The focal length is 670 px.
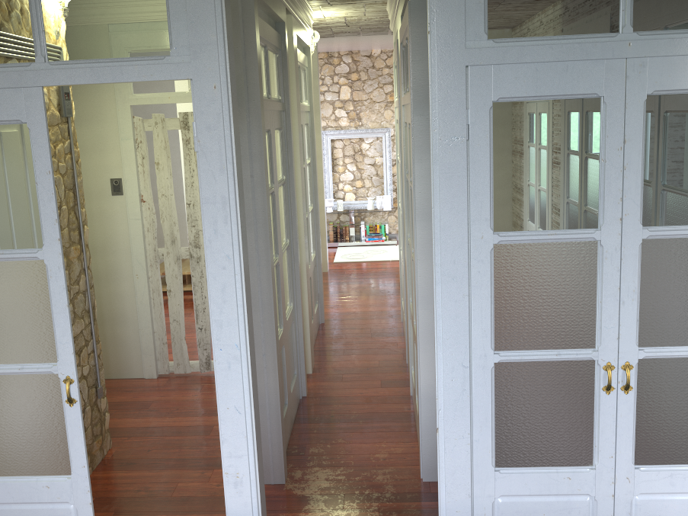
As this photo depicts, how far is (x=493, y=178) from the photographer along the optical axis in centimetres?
229

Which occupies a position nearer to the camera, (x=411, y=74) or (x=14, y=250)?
(x=14, y=250)

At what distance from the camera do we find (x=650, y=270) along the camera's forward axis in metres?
2.33

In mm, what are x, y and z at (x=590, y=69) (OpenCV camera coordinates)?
(805, -616, 2186)

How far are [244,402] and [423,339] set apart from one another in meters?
1.41

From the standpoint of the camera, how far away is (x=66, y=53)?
2.27m

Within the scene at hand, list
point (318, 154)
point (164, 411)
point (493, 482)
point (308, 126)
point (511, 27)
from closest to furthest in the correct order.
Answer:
point (511, 27) → point (493, 482) → point (164, 411) → point (308, 126) → point (318, 154)

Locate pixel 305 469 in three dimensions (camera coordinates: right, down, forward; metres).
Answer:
(-0.22, 1.24, 4.01)

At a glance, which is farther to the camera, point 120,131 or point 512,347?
point 120,131

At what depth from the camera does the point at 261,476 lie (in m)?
2.63

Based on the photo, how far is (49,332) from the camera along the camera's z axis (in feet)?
8.15

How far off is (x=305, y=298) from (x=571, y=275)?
126 inches

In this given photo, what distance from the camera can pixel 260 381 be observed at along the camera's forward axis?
3.74 meters

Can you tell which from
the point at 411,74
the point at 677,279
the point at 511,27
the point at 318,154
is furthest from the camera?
the point at 318,154

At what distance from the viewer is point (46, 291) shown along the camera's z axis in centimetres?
245

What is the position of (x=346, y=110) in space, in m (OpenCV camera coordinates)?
(0.04, -2.30, 10.48)

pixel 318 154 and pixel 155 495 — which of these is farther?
pixel 318 154

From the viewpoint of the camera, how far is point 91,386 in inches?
162

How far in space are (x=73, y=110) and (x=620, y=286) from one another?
10.4 feet

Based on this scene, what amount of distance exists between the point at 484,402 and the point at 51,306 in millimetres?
1605

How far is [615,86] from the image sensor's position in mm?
2194

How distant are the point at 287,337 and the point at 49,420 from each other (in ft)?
6.63

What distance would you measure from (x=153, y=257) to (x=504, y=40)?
383 centimetres
